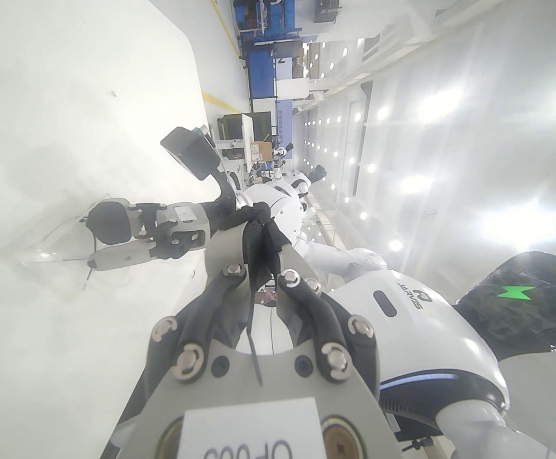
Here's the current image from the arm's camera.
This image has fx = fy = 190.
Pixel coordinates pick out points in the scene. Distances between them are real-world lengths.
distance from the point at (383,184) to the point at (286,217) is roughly 548 cm
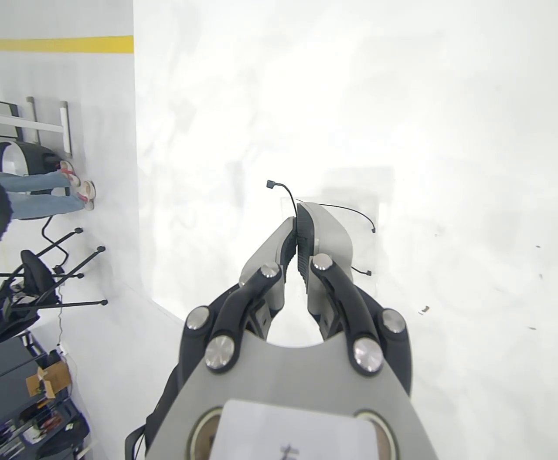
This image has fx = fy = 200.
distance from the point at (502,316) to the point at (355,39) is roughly 28 cm
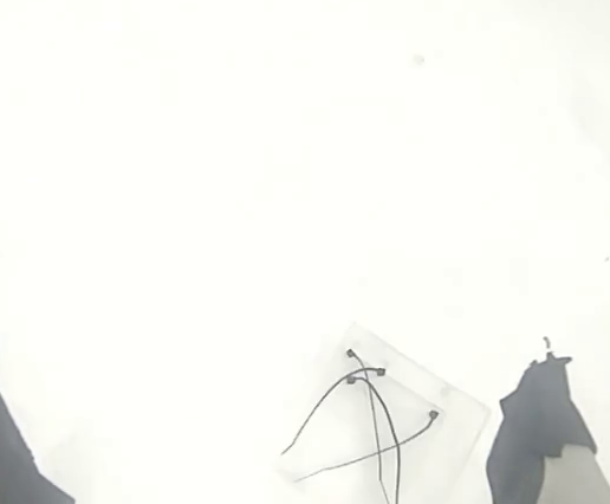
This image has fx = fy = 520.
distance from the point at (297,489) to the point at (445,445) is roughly 10 cm
